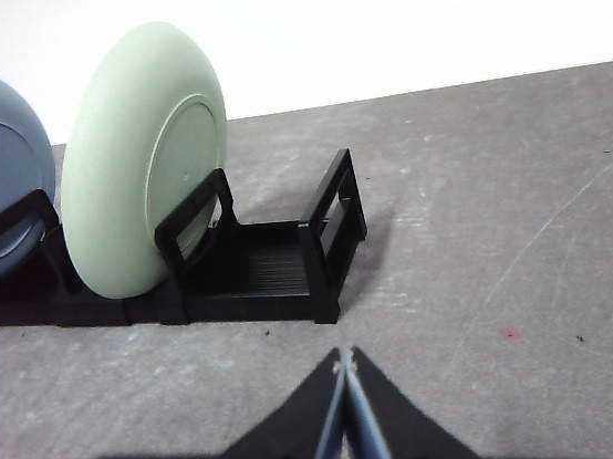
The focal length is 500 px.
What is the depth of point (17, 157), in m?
0.440
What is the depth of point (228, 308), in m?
0.359
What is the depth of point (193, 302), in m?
0.364
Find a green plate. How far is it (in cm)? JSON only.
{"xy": [144, 155], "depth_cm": 30.1}
